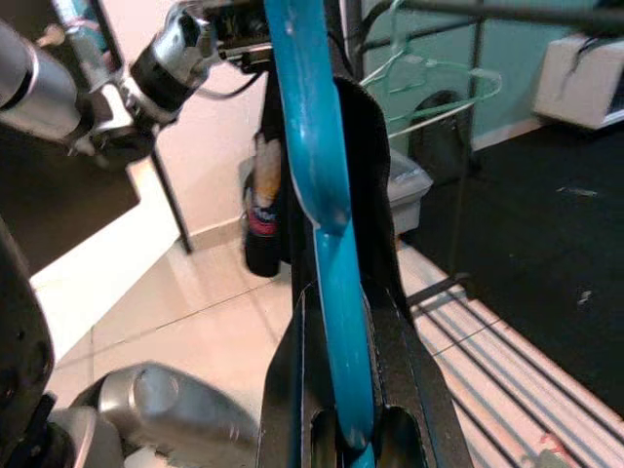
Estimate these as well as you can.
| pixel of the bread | Not in frame. |
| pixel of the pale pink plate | Pale pink plate not found. |
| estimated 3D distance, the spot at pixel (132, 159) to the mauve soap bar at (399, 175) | Not in frame. |
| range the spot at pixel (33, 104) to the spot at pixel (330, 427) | 14 inches. |
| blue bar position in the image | (327, 264) |
